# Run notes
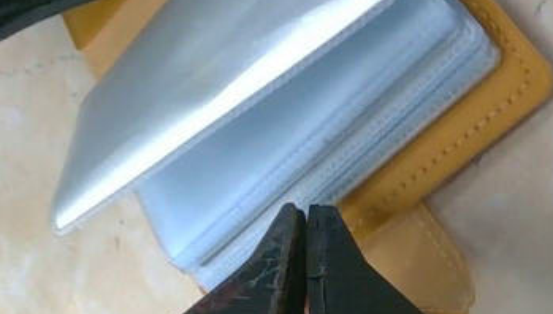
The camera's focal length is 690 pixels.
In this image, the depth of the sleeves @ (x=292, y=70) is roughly 5.3 inches.
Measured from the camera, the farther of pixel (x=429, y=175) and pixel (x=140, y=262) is pixel (x=140, y=262).
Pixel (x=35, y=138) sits 9.3 inches from the camera.
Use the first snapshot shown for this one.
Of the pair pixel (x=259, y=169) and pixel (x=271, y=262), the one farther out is pixel (x=259, y=169).
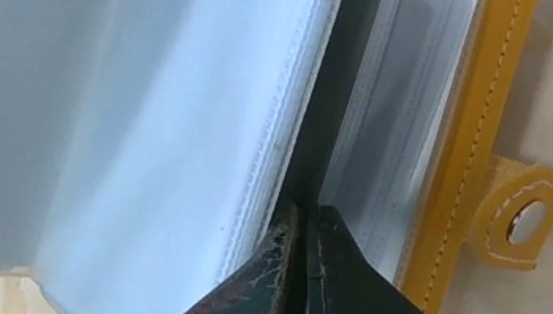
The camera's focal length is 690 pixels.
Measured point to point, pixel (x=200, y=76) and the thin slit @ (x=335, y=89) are 1.1 inches apart.
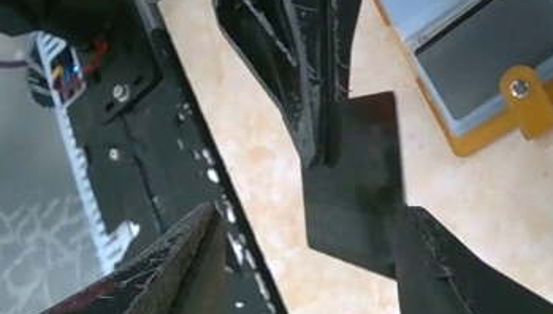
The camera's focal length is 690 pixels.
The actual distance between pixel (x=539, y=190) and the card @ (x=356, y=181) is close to 7.5 inches.
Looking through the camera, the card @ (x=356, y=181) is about 8.7 inches away.
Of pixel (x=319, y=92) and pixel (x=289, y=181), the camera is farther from pixel (x=289, y=181).
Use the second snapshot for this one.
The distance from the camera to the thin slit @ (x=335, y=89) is 5.4 inches.
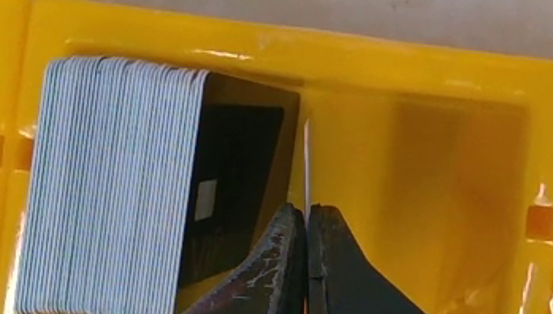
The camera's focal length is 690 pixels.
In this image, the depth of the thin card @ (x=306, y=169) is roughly 8.4 inches.
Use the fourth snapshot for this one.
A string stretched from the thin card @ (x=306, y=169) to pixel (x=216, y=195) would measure 2.3 inches.
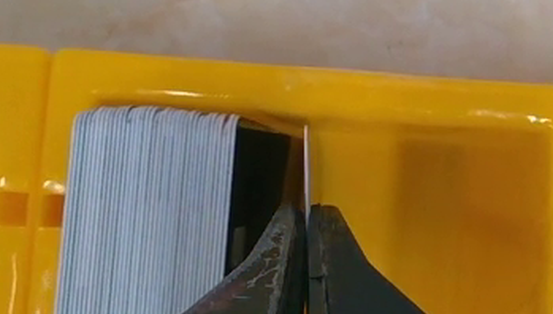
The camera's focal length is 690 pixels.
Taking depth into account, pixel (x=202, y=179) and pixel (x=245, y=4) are 4.0 inches apart.
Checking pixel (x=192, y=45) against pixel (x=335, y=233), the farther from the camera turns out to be pixel (x=192, y=45).
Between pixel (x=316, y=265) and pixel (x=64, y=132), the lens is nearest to pixel (x=316, y=265).
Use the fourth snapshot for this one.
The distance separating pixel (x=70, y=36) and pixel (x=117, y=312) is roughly 2.3 inches.
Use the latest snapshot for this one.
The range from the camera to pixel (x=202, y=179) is 5.5 inches.
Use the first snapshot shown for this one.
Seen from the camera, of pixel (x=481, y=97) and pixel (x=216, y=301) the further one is pixel (x=481, y=97).
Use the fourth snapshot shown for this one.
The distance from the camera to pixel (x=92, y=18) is 6.0 inches.
